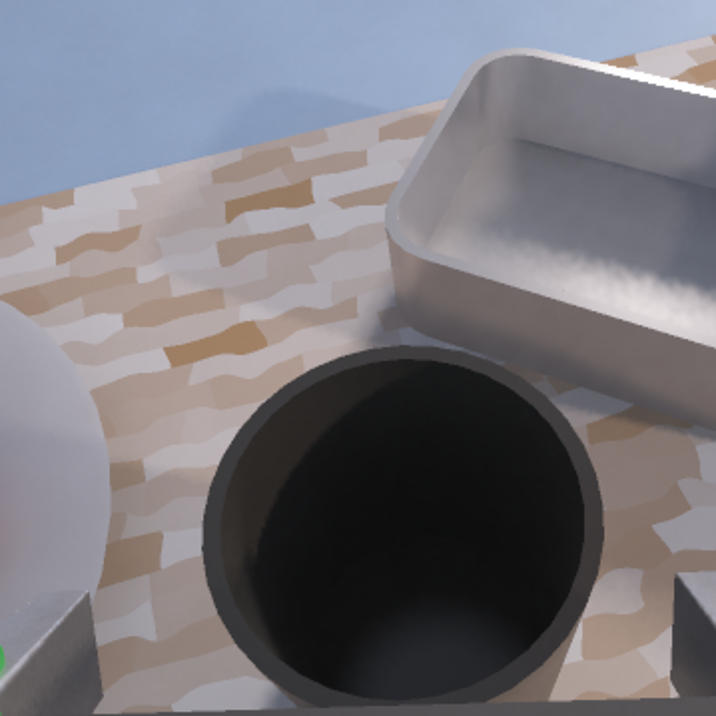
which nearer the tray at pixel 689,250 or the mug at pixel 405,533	the mug
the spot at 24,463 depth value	24.2 cm
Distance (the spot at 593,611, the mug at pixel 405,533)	5.3 cm
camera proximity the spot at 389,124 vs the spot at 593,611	the spot at 593,611
